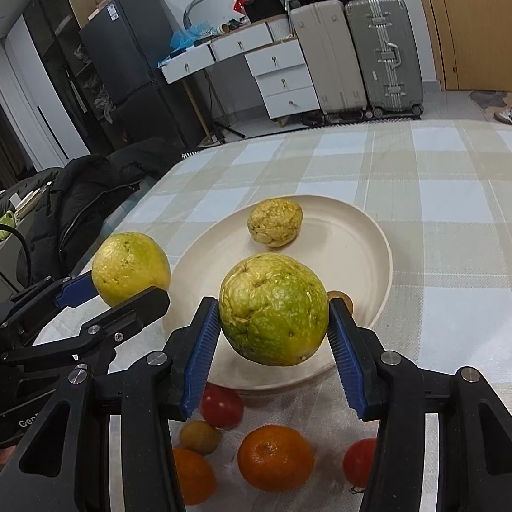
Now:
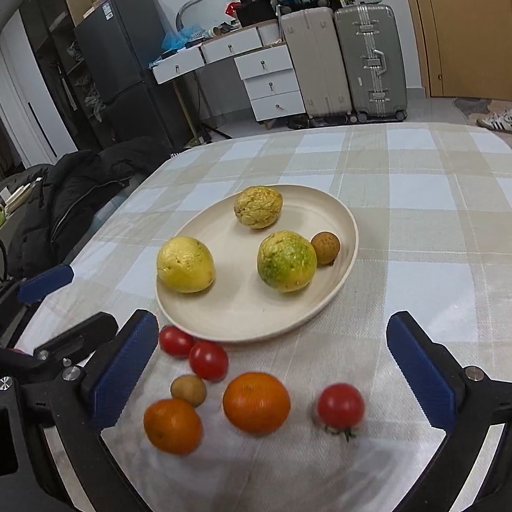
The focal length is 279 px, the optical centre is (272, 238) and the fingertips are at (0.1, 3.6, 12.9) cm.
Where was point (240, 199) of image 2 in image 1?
[254, 214]
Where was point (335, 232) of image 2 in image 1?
[363, 252]
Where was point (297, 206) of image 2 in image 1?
[320, 219]
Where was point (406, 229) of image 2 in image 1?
[441, 246]
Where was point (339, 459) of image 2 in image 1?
out of view
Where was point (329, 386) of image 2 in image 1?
[357, 442]
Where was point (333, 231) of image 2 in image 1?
[361, 251]
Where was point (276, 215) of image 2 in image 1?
[296, 232]
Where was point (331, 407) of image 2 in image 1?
[358, 466]
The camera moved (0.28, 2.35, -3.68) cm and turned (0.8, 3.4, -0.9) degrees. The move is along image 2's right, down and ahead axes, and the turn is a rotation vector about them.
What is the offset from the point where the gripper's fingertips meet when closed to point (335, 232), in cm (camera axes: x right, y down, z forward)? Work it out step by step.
In image 1: (363, 252)
Lens distortion: small
Without the rotation = (363, 252) rotated by (-0.8, -3.4, 0.9) degrees = (345, 257)
Shift in y = 257 - 232 = 25 px
Pixels from centre = 257 - 238 = 19 px
Depth = (focal length * move down - pixels from centre * move ahead) / shift = (279 * 2.35 - 19 * (-3.68)) / 25 = (655.65 - (-69.92)) / 25 = 725.57 / 25 = 29.0 cm
Right of the camera: about 6.7 cm
Down from the camera: about -0.6 cm
Offset = (right, down, depth) - fingertips = (6.7, -0.6, 29.0) - (0.1, 3.6, 12.9) = (6.6, -4.2, 16.1) cm
Would closing now pinch that exact spot? no
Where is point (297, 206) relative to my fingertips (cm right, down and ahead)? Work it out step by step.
In image 1: (320, 219)
Lens distortion: small
Without the rotation = (320, 219) rotated by (-0.8, -3.4, 0.9) degrees = (303, 224)
Shift in y = 224 - 206 = 18 px
Pixels from centre = 224 - 238 = -14 px
Depth = (focal length * move down - pixels from centre * move ahead) / shift = (279 * 2.35 - (-14) * (-3.68)) / 18 = (655.65 - 51.52) / 18 = 604.13 / 18 = 33.6 cm
Right of the camera = (x - centre x) * depth / focal length = (297 - 272) * 33.6 / 279 = 3.0 cm
Down from the camera = (y - centre y) * depth / focal length = (206 - 238) * 33.6 / 279 = -3.9 cm
Offset = (right, down, depth) - fingertips = (3.0, -3.9, 33.6) - (0.1, 3.6, 12.9) = (2.9, -7.5, 20.7) cm
Would closing now pinch that exact spot? no
